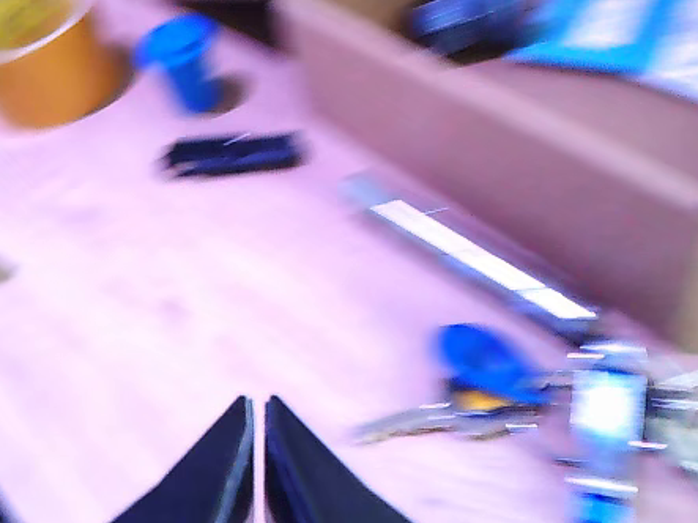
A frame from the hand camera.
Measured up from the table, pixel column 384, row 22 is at 2.4 centimeters.
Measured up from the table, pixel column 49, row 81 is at 2.6 centimeters.
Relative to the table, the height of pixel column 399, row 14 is 2.3 centimeters.
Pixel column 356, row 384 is 0.0 centimeters above the table.
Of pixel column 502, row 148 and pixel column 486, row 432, pixel column 486, row 432 is lower.
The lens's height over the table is 22.9 centimeters.
